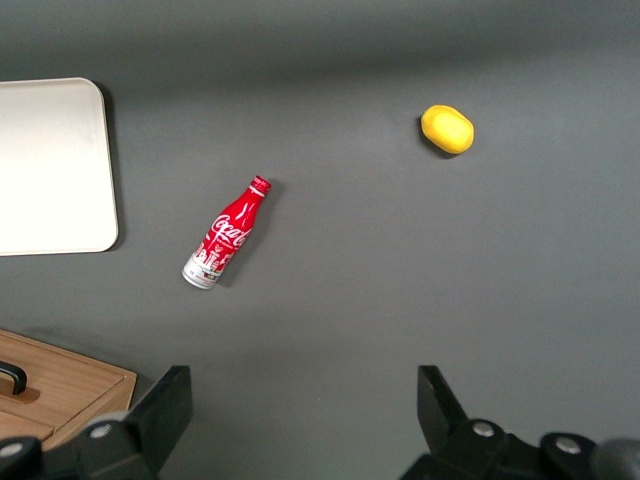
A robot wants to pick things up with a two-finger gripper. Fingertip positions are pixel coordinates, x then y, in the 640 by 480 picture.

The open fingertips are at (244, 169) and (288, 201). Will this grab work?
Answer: No

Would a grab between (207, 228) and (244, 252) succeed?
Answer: Yes

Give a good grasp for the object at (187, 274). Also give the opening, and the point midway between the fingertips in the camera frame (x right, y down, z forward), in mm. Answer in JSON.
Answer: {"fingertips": [[211, 218], [249, 246]], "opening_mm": 72, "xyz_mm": [-146, -12, 600]}

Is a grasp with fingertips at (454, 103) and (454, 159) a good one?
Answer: Yes

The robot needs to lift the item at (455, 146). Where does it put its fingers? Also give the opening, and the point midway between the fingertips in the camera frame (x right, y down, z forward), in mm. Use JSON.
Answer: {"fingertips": [[430, 150], [460, 110]], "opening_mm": 73, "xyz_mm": [182, -166, 579]}

